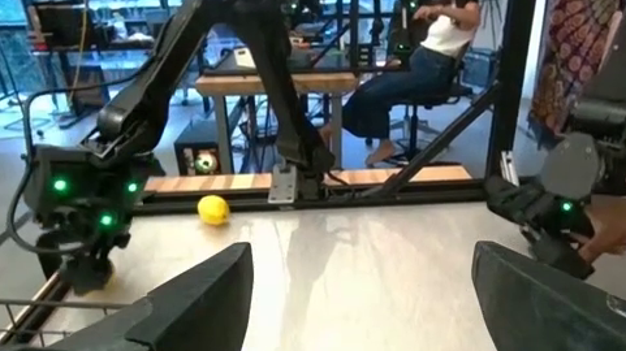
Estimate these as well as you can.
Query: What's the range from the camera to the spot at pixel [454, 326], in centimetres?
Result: 52.4 centimetres
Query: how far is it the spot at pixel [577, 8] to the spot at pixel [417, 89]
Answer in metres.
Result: 1.628 metres
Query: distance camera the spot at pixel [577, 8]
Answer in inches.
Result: 121.9 inches
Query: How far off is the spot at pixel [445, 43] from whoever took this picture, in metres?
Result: 2.460 metres
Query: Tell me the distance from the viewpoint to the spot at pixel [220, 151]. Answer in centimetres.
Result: 223.4 centimetres
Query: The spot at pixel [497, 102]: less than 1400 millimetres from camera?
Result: Yes
